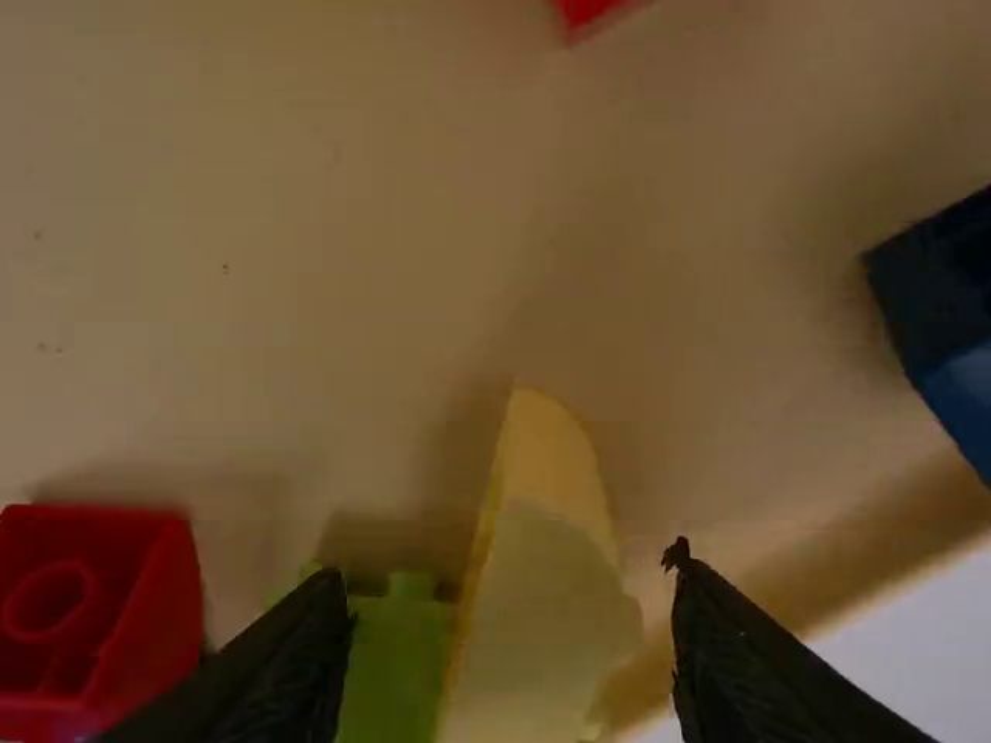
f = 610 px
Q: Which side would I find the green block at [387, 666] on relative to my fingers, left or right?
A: left
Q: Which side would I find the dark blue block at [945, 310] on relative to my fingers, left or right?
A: right
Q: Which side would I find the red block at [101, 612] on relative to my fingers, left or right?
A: left
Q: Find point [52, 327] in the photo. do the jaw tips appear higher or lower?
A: lower
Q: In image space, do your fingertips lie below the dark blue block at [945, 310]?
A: yes
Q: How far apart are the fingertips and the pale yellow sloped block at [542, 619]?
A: 1.8 centimeters
